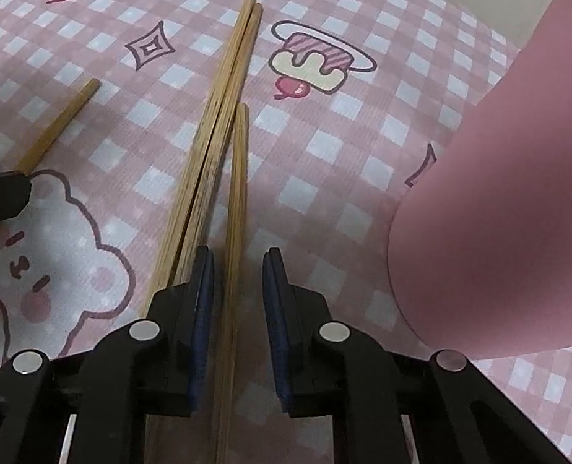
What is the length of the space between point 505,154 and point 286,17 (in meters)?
0.14

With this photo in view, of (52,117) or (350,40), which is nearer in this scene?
(52,117)

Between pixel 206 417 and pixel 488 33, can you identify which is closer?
pixel 206 417

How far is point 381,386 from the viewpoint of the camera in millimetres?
69

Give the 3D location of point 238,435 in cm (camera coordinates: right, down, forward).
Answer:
(-1.3, 6.6, 11.1)

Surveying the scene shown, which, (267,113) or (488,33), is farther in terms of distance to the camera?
(488,33)

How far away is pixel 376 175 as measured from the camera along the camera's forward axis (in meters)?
0.15

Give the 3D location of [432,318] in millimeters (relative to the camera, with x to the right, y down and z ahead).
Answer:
(48, 29, 117)

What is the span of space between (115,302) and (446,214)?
106mm

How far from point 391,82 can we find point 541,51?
0.368 ft

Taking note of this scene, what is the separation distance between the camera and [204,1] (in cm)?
17.2

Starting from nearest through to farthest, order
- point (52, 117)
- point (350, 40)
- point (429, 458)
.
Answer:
point (429, 458), point (52, 117), point (350, 40)

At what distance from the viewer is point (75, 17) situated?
0.16 meters

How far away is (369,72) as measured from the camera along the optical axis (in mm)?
167

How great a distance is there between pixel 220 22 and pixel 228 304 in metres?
0.14

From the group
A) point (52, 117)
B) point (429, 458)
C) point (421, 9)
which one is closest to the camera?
point (429, 458)

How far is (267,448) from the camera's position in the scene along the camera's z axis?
11.1cm

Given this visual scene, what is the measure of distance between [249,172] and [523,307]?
10.4 cm

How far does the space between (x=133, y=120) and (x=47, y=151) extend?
0.128ft

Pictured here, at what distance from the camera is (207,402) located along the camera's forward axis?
0.11 meters

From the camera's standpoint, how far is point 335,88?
0.527ft

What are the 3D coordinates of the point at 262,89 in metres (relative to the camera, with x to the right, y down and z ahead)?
(-0.009, -0.060, 0.155)

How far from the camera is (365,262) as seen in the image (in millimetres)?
137
